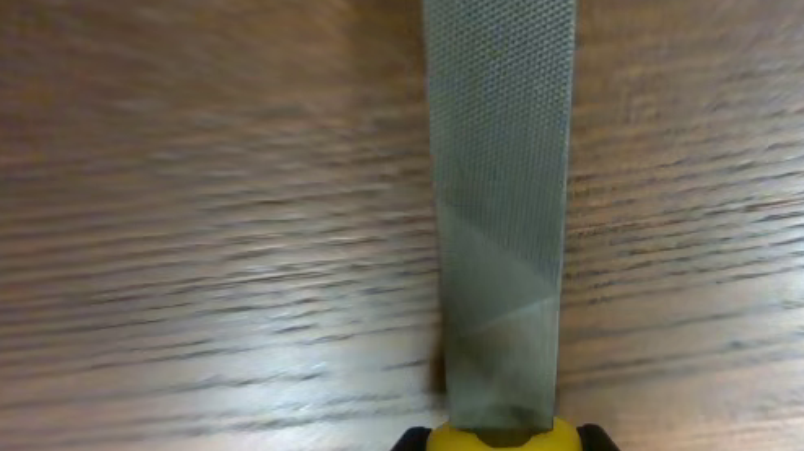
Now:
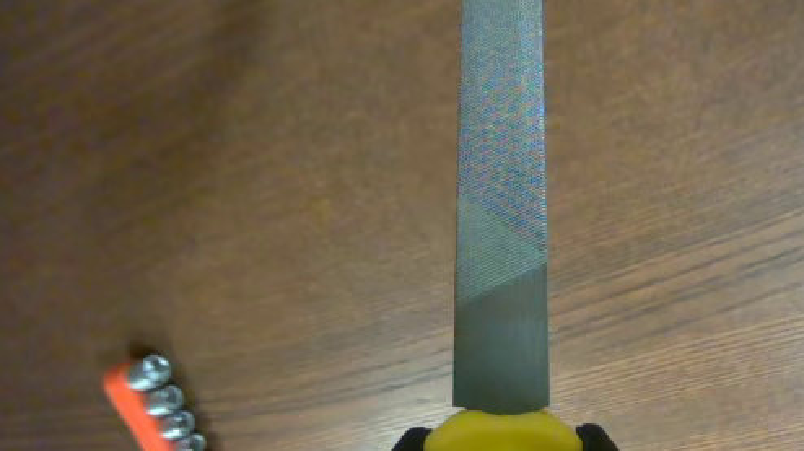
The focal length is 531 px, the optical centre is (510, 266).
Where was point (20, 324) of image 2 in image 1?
out of view
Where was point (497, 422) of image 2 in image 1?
moved
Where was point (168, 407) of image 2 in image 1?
out of view
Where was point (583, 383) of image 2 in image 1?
[723, 449]
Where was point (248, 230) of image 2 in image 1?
out of view
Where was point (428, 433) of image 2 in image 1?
on the gripper
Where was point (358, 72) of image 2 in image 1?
out of view
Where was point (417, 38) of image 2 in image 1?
out of view
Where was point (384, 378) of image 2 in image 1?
[251, 407]
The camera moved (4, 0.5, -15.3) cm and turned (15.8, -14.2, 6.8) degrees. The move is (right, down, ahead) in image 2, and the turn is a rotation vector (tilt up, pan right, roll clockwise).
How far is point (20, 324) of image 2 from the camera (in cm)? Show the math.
Same point in image 1: out of view, so can't triangulate
Depth ~ 27.5 cm
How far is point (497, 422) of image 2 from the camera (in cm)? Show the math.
Same point in image 1: it moved, so can't triangulate
Depth ~ 8.3 cm
